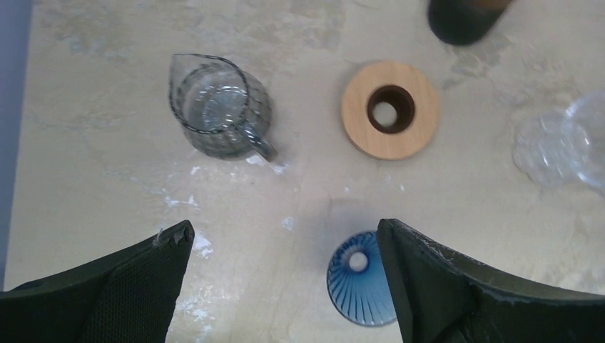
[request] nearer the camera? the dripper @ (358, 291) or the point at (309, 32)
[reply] the dripper @ (358, 291)
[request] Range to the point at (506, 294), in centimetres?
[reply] 6.8 centimetres
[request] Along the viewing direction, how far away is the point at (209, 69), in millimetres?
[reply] 378 millimetres
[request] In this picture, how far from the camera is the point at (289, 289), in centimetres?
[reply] 38.0 centimetres
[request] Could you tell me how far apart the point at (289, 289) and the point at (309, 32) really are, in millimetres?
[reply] 327 millimetres
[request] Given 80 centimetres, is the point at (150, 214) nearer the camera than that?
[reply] yes
